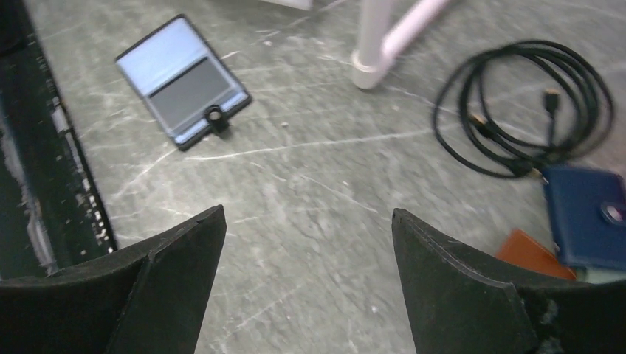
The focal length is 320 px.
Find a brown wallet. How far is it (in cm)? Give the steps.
Position in the image: (535, 254)
Edges: (505, 242), (575, 277)
Apparent size = √((575 - 505)² + (277 - 242)²) = 78 px
Actual size ≈ 7.3 cm
Distance from the camera = focal length · actual size / apparent size = 320 · 7.3 / 78 = 29.9 cm
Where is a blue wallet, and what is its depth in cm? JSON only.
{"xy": [590, 214], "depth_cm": 30.9}
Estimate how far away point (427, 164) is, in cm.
35.8
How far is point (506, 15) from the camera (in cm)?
39.9
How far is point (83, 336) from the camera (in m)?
0.062
